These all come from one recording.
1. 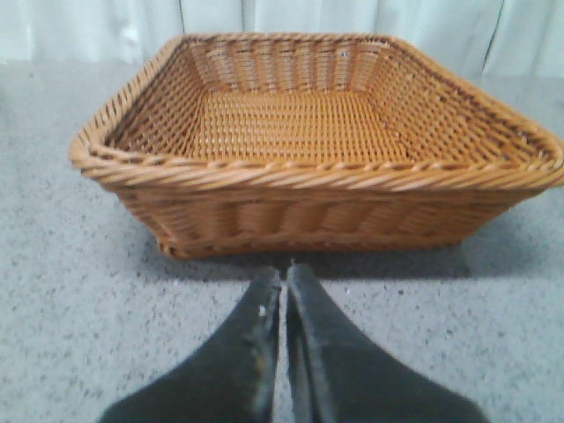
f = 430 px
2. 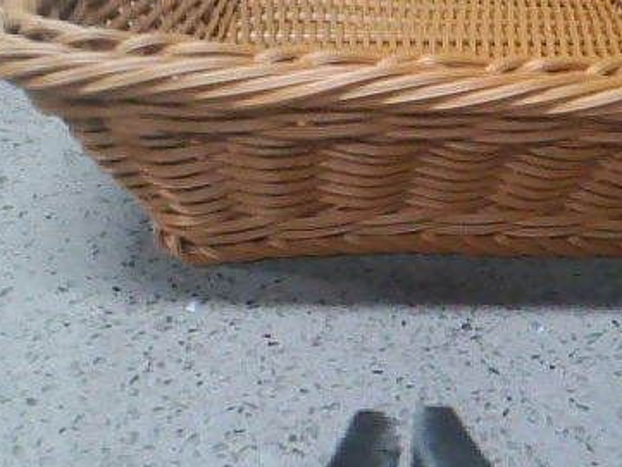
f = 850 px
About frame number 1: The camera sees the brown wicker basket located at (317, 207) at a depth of twenty centimetres.
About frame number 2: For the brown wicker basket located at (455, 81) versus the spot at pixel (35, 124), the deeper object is the spot at pixel (35, 124).
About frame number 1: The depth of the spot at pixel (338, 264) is twenty-four centimetres.
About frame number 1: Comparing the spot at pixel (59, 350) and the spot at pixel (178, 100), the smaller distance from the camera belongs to the spot at pixel (59, 350).
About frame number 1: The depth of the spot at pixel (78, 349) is nineteen centimetres.
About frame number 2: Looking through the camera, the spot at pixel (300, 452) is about eighteen centimetres away.
